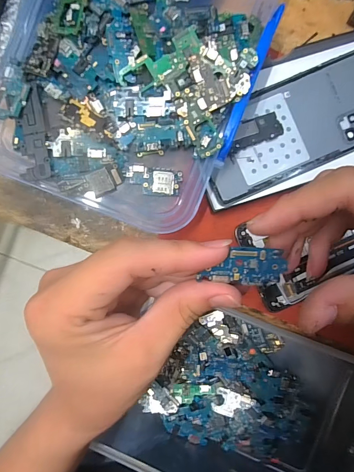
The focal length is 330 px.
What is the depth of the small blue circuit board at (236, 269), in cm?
16.6
